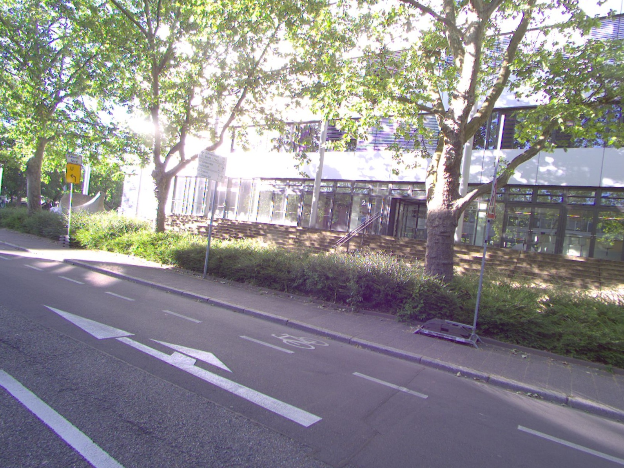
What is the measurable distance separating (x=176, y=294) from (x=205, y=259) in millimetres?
2881

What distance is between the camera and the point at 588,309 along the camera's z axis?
24.6 feet

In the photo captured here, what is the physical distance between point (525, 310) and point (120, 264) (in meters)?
11.3

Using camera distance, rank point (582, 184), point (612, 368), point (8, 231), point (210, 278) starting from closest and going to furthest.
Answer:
point (612, 368) < point (210, 278) < point (582, 184) < point (8, 231)

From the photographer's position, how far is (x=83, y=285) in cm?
877

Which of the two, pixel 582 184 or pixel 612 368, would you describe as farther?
pixel 582 184

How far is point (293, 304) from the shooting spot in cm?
912

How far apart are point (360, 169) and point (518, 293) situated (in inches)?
644

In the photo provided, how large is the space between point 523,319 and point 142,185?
92.5ft

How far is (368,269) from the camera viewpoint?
354 inches

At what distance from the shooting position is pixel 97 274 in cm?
1068

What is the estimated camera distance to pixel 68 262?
39.5 feet

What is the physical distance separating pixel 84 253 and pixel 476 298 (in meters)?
13.1

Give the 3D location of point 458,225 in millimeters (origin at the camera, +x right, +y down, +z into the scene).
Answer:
(3303, -171, 8677)

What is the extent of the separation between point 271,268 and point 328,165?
15.1 metres

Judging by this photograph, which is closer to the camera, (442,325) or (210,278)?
(442,325)

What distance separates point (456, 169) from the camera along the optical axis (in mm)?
8573

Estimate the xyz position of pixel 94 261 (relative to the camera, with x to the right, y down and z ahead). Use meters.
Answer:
(-6.86, 0.84, 12.33)

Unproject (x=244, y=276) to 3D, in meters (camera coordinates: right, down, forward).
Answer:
(-1.89, 1.16, 10.89)

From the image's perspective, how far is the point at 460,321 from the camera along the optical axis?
7627 millimetres

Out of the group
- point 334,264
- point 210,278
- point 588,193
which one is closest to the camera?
point 334,264

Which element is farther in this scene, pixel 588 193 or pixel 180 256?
pixel 588 193

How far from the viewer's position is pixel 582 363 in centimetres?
643
